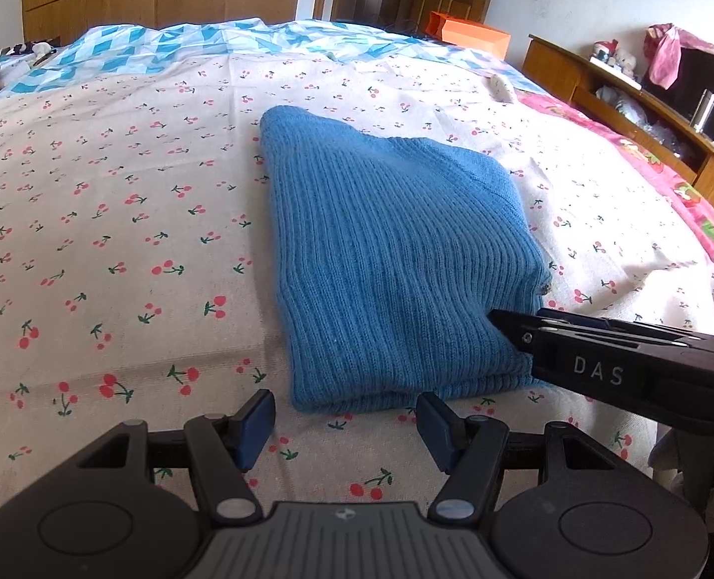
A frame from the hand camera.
Input: From the camera, how far is point [126, 302] in millimeters?
Output: 171
Input: Give a pixel on a cherry-print sheet, and its distance along the optical axis in millimeters.
Output: [91, 244], 195 mm
